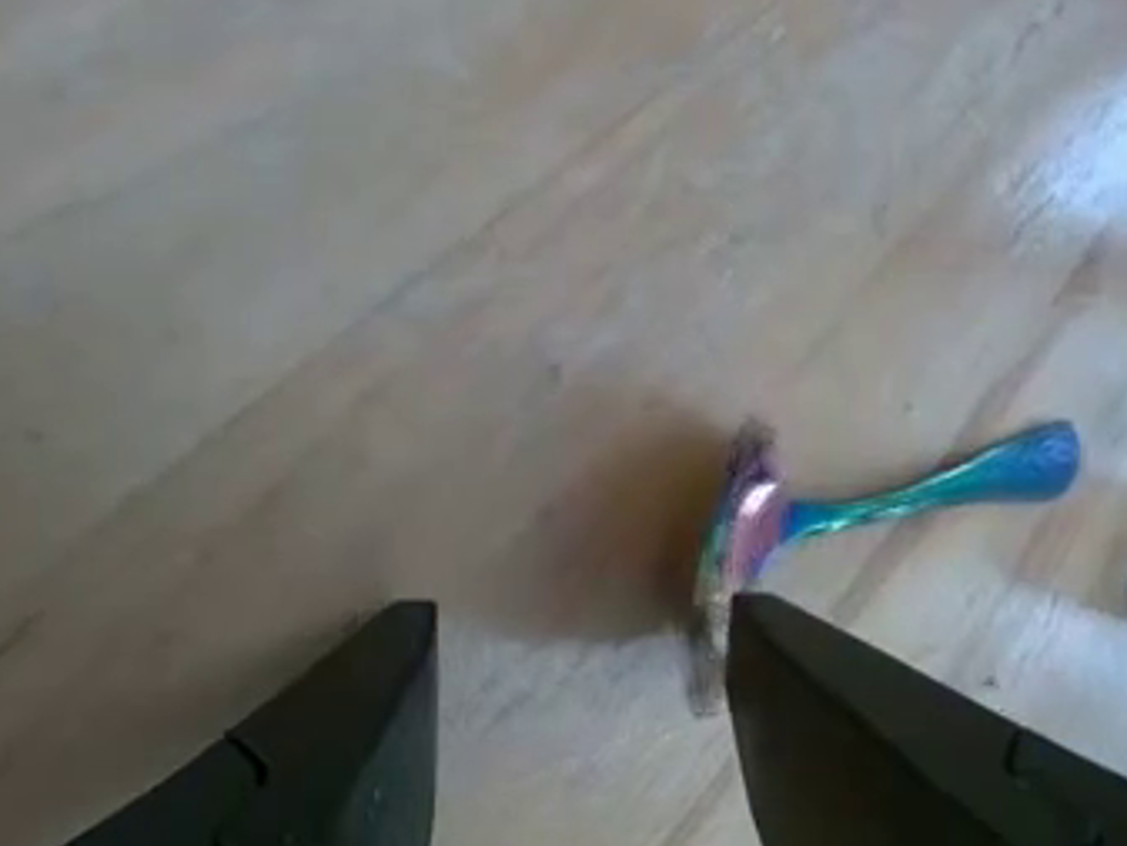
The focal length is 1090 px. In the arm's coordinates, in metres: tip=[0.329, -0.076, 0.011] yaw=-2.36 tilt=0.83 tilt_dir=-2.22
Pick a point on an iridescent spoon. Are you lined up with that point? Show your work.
Iridescent spoon: pixel (1025, 469)
Going straight down, the gripper lands at: (488, 601)
Error right in the picture ≈ 0.144 m
Error up in the picture ≈ -0.011 m, after correcting for the viewing angle (in raw pixels, the point is above the landing spot)
Picture right, in the arm's axes = (cos(yaw), sin(yaw)) = (cos(-2.36), sin(-2.36)) = (-0.710, -0.704)
Picture up, in the arm's axes = (-sin(yaw), cos(yaw)) = (0.704, -0.710)
Move = error right * picture right + error up * picture up = 0.144 * (-0.710, -0.704) + (-0.011) * (0.704, -0.710) = (-0.110, -0.094) m
Goal = tip + move = (0.329, -0.076) + (-0.110, -0.094) = (0.219, -0.170) m
Distance to move = sqrt((-0.110)^2 + (-0.094)^2) = 0.145 m
Lined up (within 0.02 m)? 0.145 >= 0.02, so no
